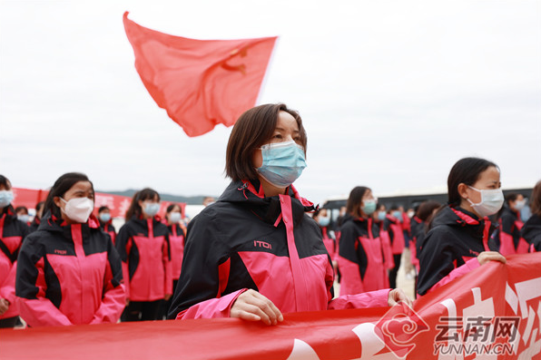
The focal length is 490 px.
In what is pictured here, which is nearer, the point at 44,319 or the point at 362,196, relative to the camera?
the point at 44,319

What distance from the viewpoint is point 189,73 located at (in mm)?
5620

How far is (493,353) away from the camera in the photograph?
8.44 ft

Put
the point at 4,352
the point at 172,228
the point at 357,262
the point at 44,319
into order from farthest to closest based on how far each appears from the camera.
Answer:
the point at 172,228 → the point at 357,262 → the point at 44,319 → the point at 4,352

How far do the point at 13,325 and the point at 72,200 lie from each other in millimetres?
2647

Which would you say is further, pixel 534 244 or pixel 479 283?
pixel 534 244

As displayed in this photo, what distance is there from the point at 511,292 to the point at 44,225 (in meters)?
3.31

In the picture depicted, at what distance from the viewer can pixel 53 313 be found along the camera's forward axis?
3421mm

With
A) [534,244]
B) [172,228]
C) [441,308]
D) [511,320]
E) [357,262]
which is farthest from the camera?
[172,228]

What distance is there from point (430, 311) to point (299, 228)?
724 mm

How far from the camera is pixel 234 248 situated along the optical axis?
1.88m

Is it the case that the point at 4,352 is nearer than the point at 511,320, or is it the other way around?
the point at 4,352

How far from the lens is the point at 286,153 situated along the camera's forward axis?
2127 mm

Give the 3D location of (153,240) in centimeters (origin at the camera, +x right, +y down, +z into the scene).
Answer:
(-165, 86, 688)

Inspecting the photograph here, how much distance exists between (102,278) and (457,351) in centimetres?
269

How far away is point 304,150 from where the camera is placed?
2285 mm

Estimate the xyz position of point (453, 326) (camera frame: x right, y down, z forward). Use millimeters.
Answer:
(864, 694, 2298)

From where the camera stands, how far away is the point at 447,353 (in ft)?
7.33

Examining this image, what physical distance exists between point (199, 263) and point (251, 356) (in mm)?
397

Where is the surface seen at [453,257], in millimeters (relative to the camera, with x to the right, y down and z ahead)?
(1160, 489, 3086)

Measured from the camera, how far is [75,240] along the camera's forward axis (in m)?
3.74

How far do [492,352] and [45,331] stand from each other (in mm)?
2189

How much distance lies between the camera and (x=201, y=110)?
18.1 ft
